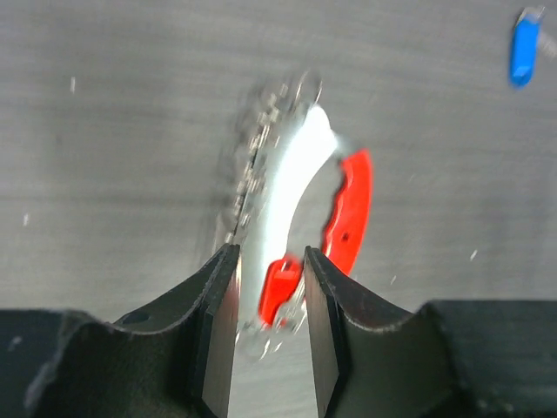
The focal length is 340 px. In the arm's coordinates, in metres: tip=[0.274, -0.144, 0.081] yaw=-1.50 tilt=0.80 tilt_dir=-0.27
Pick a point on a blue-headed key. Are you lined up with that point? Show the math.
Blue-headed key: at (526, 30)
Going straight down, the gripper lands at: (237, 226)
Gap right in the picture ≈ 0.219 m
Gap up in the picture ≈ 0.139 m
Picture right, in the arm's axes = (cos(yaw), sin(yaw)) = (cos(-1.50), sin(-1.50)) = (0.071, -0.997)
Picture up, in the arm's axes = (-sin(yaw), cos(yaw)) = (0.997, 0.071)
Move = gap right × picture right + gap up × picture up = 0.219 × (0.071, -0.997) + 0.139 × (0.997, 0.071) = (0.154, -0.208) m
Goal = tip + move = (0.274, -0.144) + (0.154, -0.208) = (0.428, -0.352) m
Distance to move = √(0.154² + (-0.208)²) = 0.259 m
Lined up (within 0.02 m)? 0.259 ≥ 0.02, so no
